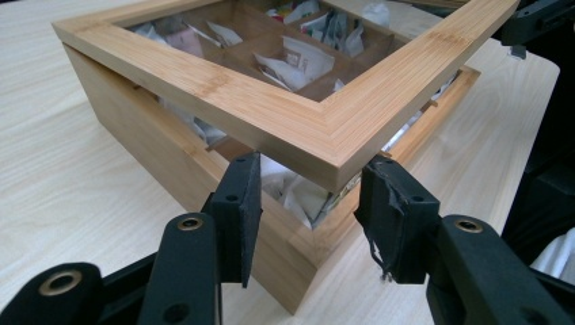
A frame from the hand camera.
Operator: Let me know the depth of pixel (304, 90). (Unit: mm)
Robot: 200 millimeters.
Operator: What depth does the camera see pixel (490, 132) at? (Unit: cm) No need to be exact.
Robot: 31 centimeters.
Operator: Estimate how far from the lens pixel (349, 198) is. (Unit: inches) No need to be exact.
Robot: 6 inches.
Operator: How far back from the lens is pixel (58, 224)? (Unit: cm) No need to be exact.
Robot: 19 centimeters.
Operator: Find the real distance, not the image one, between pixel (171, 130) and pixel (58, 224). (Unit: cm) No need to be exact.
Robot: 11 centimeters.
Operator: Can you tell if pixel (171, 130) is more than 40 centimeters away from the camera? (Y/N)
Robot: N.
